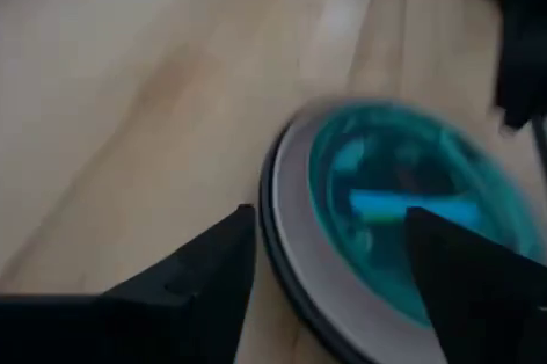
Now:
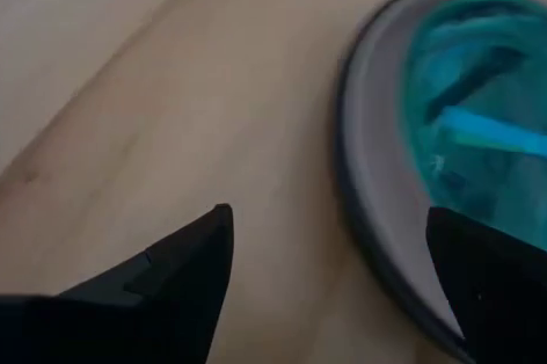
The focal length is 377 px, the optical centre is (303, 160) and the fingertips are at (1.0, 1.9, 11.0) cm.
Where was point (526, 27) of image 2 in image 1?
[397, 120]
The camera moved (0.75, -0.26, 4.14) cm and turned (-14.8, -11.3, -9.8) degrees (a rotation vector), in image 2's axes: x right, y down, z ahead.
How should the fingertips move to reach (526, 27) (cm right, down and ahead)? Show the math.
Match in image 1: (397, 120)
Lens distortion: small, but the parallax is too slight for a reliable depth
Depth by eye ≈ 19.3 cm
Right of the camera ≈ 11.6 cm
Down from the camera ≈ -6.9 cm
Offset = (right, down, depth) − fingertips = (11.6, -6.9, 19.3) − (1.0, 1.9, 11.0) = (10.6, -8.8, 8.3) cm
Would closing now pinch that exact spot? no
